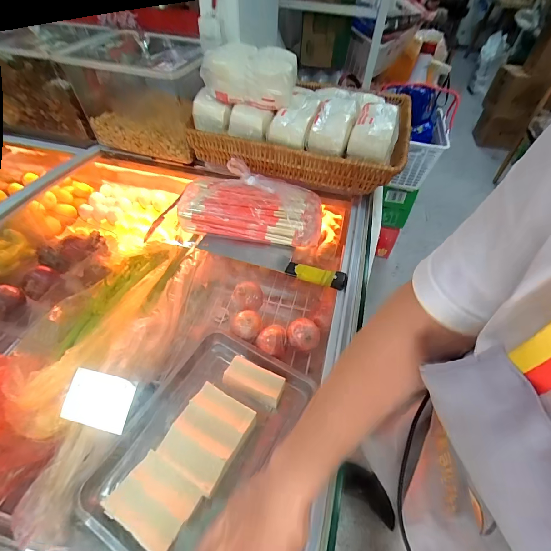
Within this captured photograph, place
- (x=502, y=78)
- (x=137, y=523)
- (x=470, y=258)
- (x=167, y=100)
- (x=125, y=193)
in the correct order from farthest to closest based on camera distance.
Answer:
1. (x=502, y=78)
2. (x=125, y=193)
3. (x=167, y=100)
4. (x=137, y=523)
5. (x=470, y=258)

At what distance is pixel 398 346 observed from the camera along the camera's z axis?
10.88 inches

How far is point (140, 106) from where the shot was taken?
721mm

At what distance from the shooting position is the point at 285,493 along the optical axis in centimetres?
27.9

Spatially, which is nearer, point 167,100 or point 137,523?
point 137,523

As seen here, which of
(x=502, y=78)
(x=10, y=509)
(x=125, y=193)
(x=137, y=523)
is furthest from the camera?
(x=502, y=78)

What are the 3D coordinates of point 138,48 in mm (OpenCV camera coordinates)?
(-287, -475, 643)

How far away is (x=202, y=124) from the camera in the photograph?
1.980ft

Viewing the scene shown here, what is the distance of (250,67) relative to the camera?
1.692 feet

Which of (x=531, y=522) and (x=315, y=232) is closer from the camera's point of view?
(x=531, y=522)

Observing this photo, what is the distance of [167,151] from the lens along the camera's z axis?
699 millimetres

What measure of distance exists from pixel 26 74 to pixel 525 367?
40.22 inches

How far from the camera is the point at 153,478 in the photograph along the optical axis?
502mm

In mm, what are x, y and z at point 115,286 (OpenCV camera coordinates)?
(-381, 27, 731)

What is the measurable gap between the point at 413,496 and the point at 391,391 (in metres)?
0.235

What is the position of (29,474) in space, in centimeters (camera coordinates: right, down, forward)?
(-41.2, 33.4, 51.4)

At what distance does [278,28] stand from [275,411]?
980 mm

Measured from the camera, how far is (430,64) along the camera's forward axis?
1061 mm

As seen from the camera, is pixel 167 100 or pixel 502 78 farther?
pixel 502 78

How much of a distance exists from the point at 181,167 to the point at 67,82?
293mm

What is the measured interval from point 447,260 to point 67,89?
2.735ft

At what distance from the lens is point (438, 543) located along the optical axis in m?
0.366

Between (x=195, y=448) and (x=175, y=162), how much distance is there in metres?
0.605
